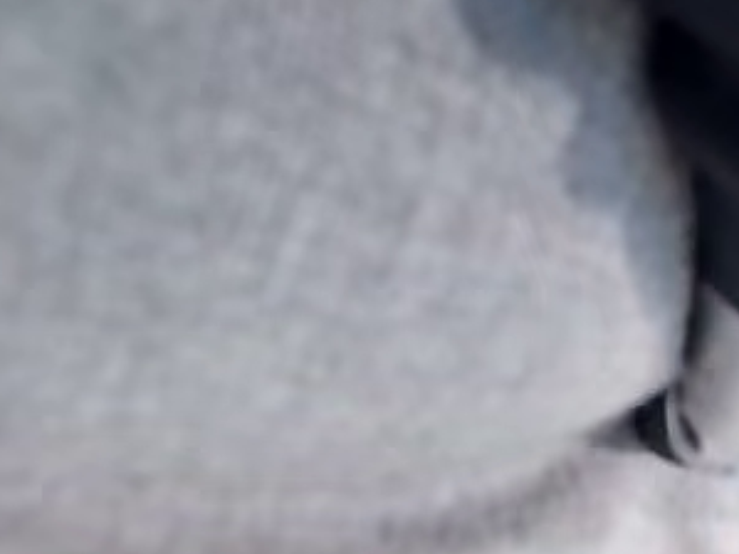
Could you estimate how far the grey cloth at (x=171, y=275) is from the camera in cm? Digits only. 6.4
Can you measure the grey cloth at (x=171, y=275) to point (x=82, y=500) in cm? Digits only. 2.3
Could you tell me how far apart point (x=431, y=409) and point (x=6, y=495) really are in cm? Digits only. 3.6
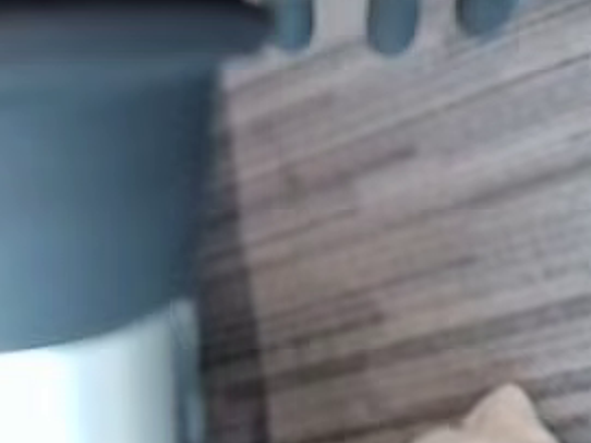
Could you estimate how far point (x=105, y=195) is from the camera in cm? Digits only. 5.8
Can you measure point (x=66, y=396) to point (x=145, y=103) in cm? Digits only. 2.9
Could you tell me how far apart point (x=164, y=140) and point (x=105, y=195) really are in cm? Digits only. 0.7
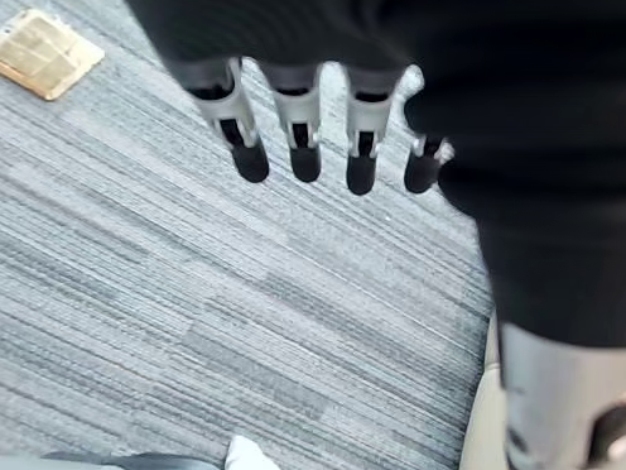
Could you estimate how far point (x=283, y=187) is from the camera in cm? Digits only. 62.7
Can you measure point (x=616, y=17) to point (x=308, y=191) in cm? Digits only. 60.9
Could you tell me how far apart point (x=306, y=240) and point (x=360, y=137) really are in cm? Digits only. 45.4
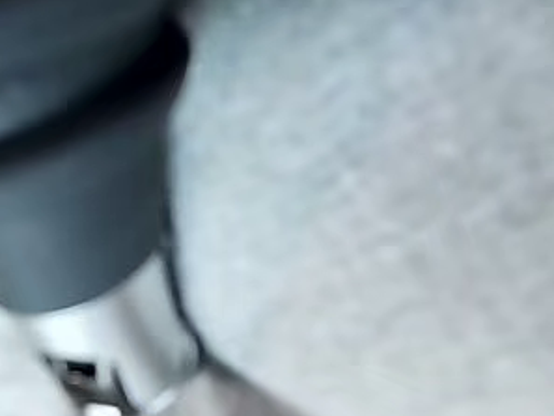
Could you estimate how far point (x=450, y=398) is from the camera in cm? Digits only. 7.3
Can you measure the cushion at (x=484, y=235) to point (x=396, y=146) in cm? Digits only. 1.5
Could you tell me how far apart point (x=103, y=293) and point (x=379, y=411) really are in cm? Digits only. 4.0
